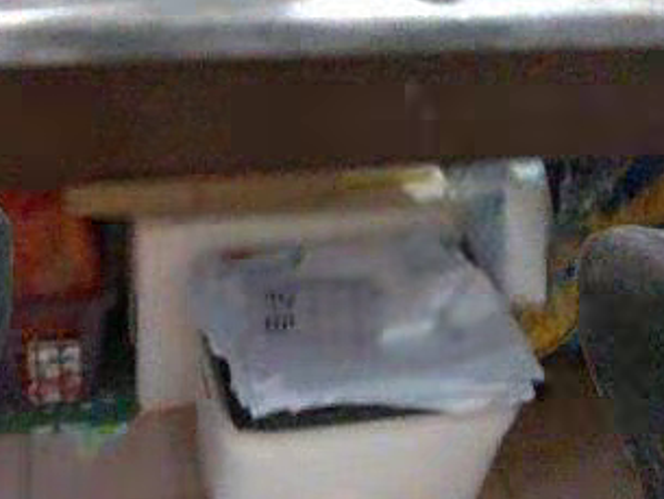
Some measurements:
The spot at pixel [334, 18] sits 35.8 cm from the camera.
The Euclidean distance from the spot at pixel [223, 306] to the spot at pixel [355, 188] measures 24.2 cm.
Looking through the camera, the spot at pixel [116, 218] is about 95.5 cm away.
The distance separating the spot at pixel [51, 360] and the spot at pixel [347, 11] is roughly 78.1 cm.
Looking through the camera, the spot at pixel [347, 11] is about 36.0 cm away.
